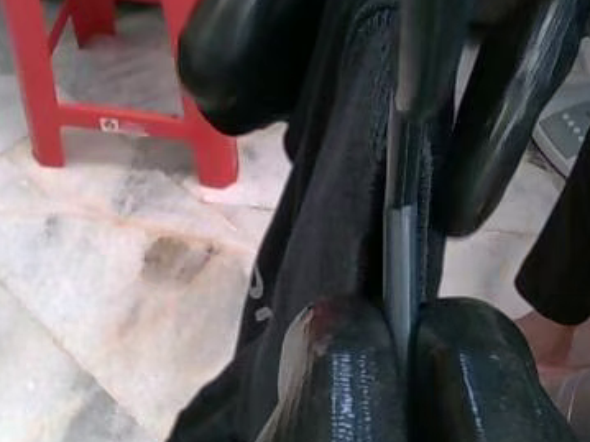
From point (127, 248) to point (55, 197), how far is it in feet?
0.50

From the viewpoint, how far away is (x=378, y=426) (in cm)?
6.2

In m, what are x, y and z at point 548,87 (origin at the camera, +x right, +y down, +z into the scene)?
(0.052, -0.027, 0.134)

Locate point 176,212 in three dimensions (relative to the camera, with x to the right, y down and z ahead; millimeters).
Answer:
(-190, -12, 1104)

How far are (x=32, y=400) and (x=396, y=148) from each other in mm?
915

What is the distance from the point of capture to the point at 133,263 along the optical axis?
1035 mm

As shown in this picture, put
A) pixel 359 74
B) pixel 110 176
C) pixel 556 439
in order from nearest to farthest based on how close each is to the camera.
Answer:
pixel 556 439 → pixel 359 74 → pixel 110 176

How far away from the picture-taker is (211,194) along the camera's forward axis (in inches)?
44.78

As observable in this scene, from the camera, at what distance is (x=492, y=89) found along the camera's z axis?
131 millimetres

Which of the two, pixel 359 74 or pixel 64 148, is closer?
pixel 359 74

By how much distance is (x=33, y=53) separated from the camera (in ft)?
3.27

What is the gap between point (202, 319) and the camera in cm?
99.1

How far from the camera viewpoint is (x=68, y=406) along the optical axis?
0.89 metres

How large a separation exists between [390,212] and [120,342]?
919 mm

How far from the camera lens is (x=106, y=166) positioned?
45.04 inches

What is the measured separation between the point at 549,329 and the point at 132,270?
62.5 centimetres

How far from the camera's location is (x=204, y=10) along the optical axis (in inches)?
5.39

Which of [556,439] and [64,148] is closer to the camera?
[556,439]

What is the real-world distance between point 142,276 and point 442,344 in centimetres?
98.3

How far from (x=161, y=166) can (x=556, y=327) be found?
2.265 ft

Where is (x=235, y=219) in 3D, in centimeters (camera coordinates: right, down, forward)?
(-9.5, -0.1, 111.4)

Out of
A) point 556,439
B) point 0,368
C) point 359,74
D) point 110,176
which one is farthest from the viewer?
point 110,176
